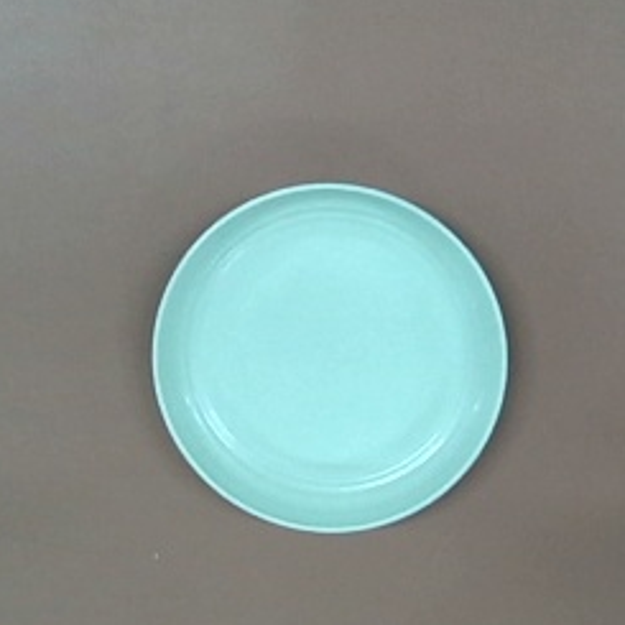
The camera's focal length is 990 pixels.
Input: Please work out how wide the round pale mint-green shallow plate is. Report lengths in mm.
Output: About 198 mm, judging by the image.
